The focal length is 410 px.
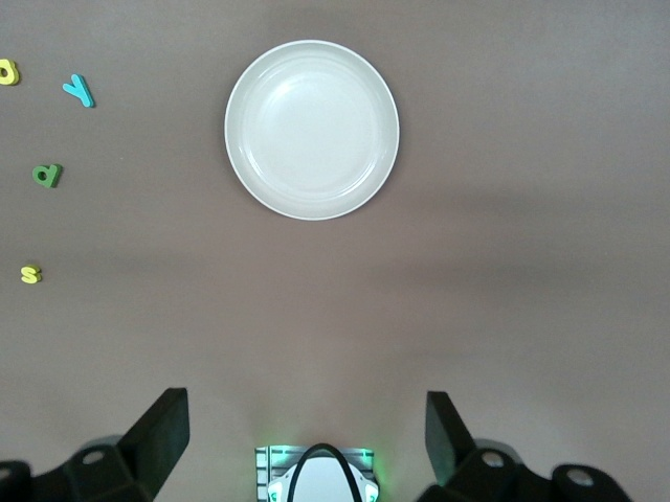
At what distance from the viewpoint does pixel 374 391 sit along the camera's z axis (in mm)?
625

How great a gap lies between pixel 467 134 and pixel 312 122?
0.186 m

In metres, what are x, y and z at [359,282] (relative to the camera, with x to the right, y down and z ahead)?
(0.030, 0.041, 0.555)

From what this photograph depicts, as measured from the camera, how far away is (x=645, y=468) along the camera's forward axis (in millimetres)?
687

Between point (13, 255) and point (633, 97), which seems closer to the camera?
point (633, 97)

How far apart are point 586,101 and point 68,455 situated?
3.030ft

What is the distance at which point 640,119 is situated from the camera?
48.0 centimetres

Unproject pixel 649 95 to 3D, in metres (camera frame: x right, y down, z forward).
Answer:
(0.365, -0.184, 0.470)

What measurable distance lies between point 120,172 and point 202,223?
0.376 ft

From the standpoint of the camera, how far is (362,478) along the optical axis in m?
0.673

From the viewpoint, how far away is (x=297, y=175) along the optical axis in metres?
0.495

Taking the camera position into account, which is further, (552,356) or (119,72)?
(552,356)

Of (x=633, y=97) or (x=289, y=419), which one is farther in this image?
(x=289, y=419)

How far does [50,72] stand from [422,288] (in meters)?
0.520

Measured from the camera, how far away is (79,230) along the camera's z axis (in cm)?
52.4

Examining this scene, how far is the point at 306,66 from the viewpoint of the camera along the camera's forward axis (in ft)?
1.466

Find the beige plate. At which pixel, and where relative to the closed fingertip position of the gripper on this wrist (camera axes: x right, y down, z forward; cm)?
(313, 130), offset (-1.8, -20.4, 31.2)

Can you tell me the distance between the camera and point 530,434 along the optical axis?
2.168 ft
